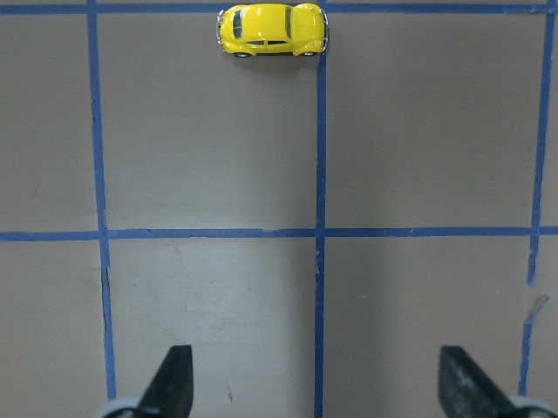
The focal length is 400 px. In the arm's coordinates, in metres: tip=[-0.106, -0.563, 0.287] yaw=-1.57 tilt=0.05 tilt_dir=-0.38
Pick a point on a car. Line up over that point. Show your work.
Car: pixel (266, 28)
Spot straight below the gripper: (289, 244)
Error right in the picture ≈ -0.020 m
Error up in the picture ≈ 0.220 m
Picture right, in the arm's axes = (cos(yaw), sin(yaw)) = (cos(-1.57), sin(-1.57)) = (0.001, -1.000)
Picture up, in the arm's axes = (-sin(yaw), cos(yaw)) = (1.000, 0.001)
Move = error right * picture right + error up * picture up = -0.020 * (0.001, -1.000) + 0.220 * (1.000, 0.001) = (0.220, 0.020) m
Target = tip + move = (-0.106, -0.563) + (0.220, 0.020) = (0.114, -0.543) m
Distance to move = sqrt(0.220^2 + 0.020^2) = 0.221 m
Lined up before moving (within 0.02 m)? 0.221 >= 0.02, so no
